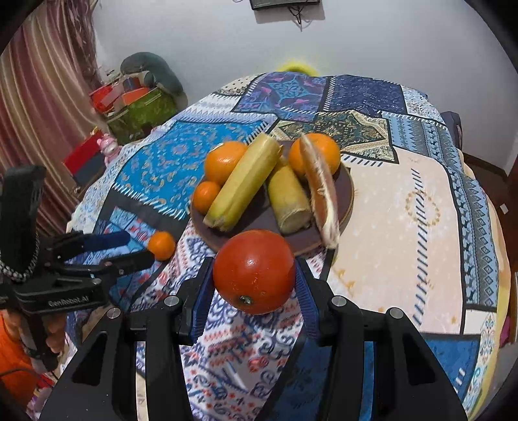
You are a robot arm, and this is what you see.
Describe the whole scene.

A bed with a blue and cream patchwork quilt fills most of the view, with a dark plate of round orange and long yellowish produce on it. A black gripper at the bottom is at a round red-orange item, while another black gripper on the left is by a small orange one. Behind the bed are a pale wall, a brown curtain and a heap of colourful things.

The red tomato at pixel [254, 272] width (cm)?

It measures about 4.4 cm.

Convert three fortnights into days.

Three fortnights are 42 days.

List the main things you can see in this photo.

There is a bed with a patchwork quilt, a dark plate of fruit and vegetable-like items, a round red-orange item, a small orange item, black grippers, a curtain and a pile of colourful things in the background.

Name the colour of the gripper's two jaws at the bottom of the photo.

Black.

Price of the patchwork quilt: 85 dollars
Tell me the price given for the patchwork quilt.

The patchwork quilt's price is given as 85 dollars.

